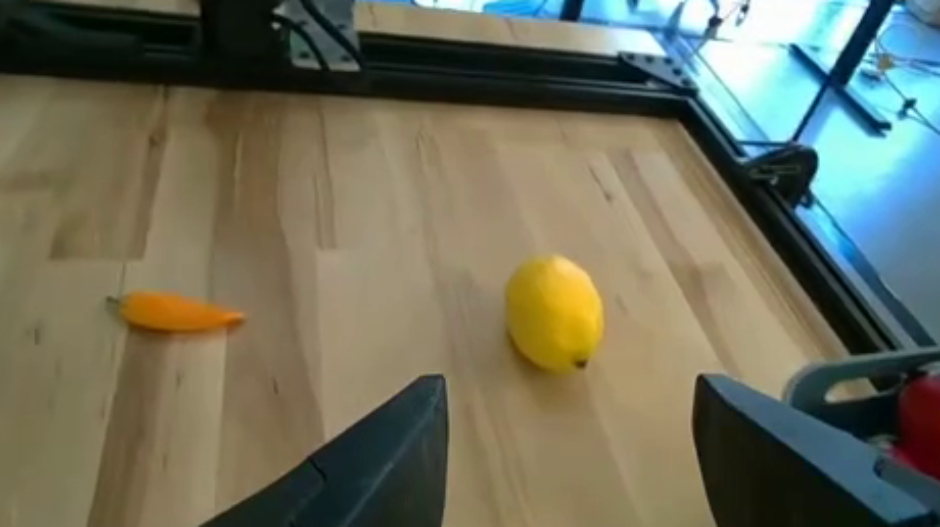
Excluding the object nearer the left edge of the view, which one remains, the small orange pepper at (x=156, y=311) or the lemon? the lemon
To list the lemon after the small orange pepper at (x=156, y=311) when naming things across the image from one edge to the other, which edge, right or left, do you begin at? left
